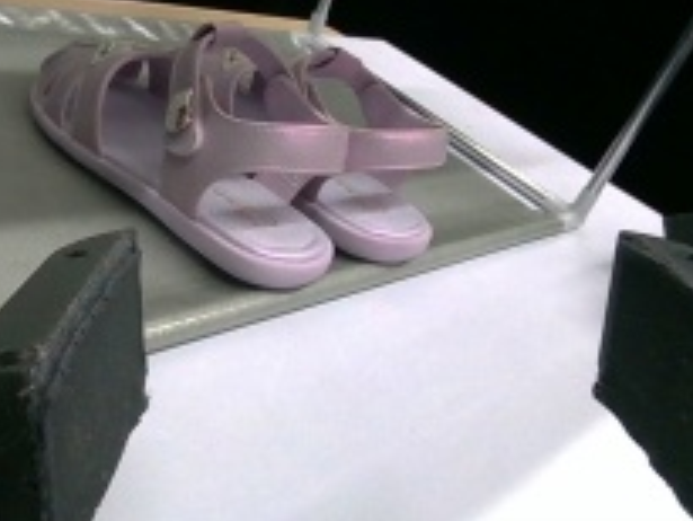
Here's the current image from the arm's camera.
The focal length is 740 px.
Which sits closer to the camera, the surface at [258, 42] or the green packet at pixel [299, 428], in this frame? I don't see the green packet anywhere in the frame.
what depth is the surface at [190, 180] at
Answer in cm. Around 26.5 cm.
What's the z-distance of the sandals at pixel [248, 147] from the camera in cm? 25.2 cm, roughly.
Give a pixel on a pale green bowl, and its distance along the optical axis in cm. This photo doesn't show any pale green bowl.
